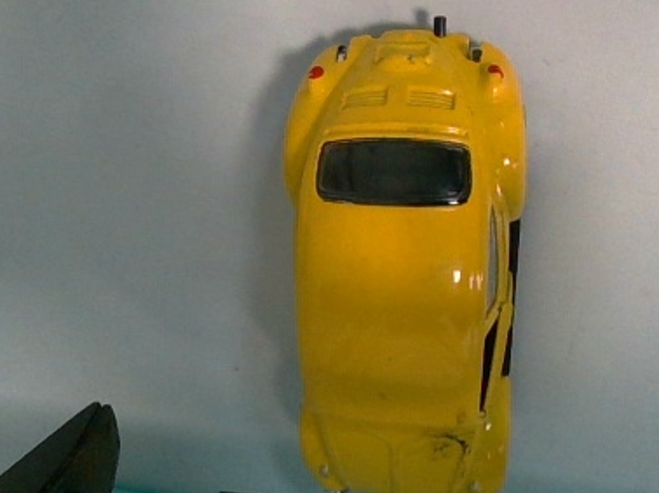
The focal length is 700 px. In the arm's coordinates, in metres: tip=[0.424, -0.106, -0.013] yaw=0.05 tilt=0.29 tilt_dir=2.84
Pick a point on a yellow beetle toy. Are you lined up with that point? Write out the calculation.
Yellow beetle toy: pixel (410, 272)
Going straight down, the gripper lands at: (403, 352)
Offset right in the image ≈ 0.001 m
Offset up in the image ≈ 0.014 m
Image right, in the arm's axes = (cos(yaw), sin(yaw)) = (cos(0.05), sin(0.05)) = (0.999, 0.050)
Image up, in the arm's axes = (-sin(yaw), cos(yaw)) = (-0.050, 0.999)
Move = offset right × image right + offset up × image up = 0.001 × (0.999, 0.050) + 0.014 × (-0.050, 0.999) = (0.000, 0.014) m
Goal = tip + move = (0.424, -0.106) + (0.000, 0.014) = (0.424, -0.092) m
Length of the move = √(0.000² + 0.014²) = 0.014 m
Lined up (within 0.02 m)? 0.014 < 0.02, so yes
